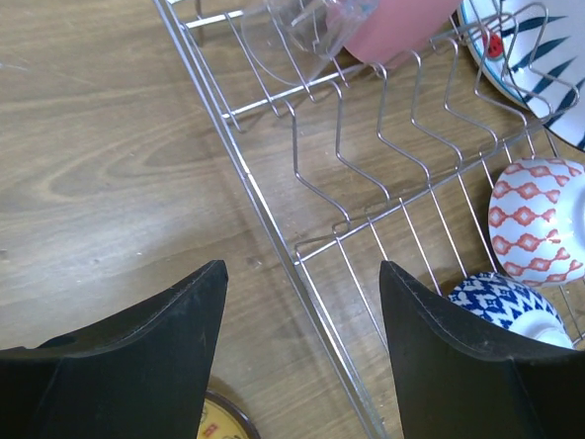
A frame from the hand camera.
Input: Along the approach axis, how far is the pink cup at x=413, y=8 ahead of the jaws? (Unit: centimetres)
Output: About 16.8 cm.
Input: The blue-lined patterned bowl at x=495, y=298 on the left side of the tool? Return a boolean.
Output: False
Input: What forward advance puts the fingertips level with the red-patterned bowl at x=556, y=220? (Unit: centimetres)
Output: About 10.1 cm.
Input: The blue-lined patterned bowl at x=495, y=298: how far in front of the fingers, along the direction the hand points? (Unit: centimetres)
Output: About 5.6 cm.
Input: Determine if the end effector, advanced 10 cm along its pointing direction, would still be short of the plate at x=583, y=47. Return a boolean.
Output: True
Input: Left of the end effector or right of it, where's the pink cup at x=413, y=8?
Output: Right.
